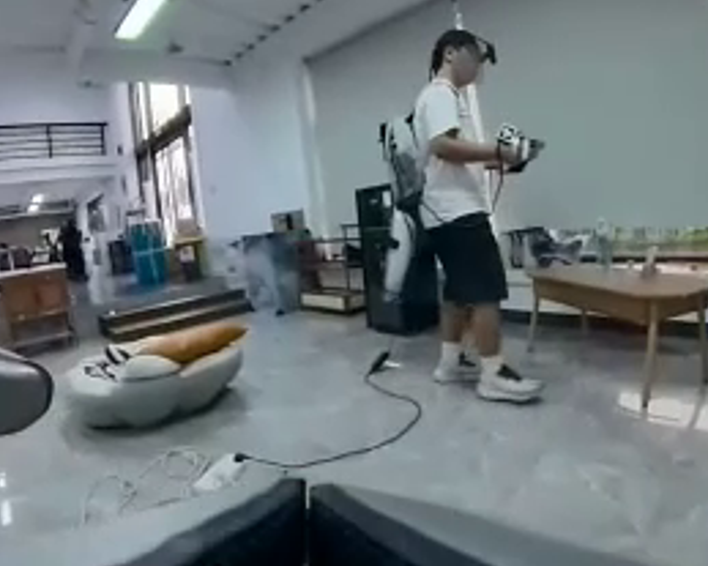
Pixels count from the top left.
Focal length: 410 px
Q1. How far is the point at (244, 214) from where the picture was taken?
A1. around 4.91 m

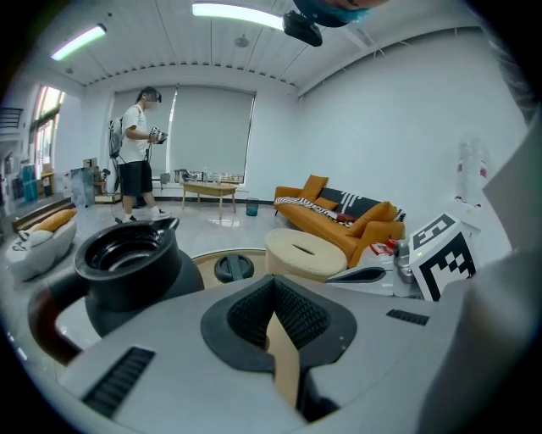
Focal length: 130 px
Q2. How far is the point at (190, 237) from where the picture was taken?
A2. around 1.22 m

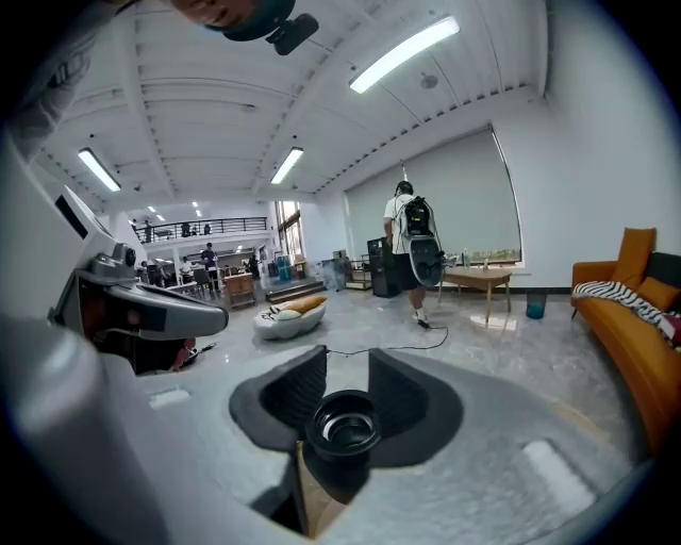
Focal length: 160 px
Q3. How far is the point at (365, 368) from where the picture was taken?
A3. around 1.09 m

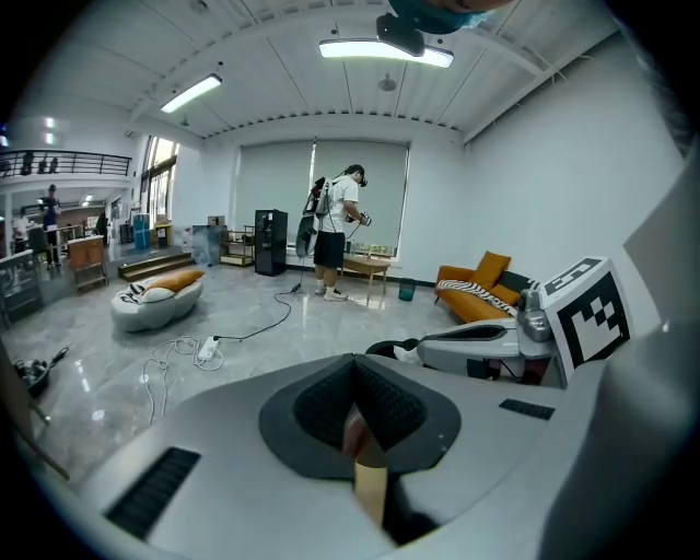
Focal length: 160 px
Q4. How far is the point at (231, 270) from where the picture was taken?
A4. around 2.59 m

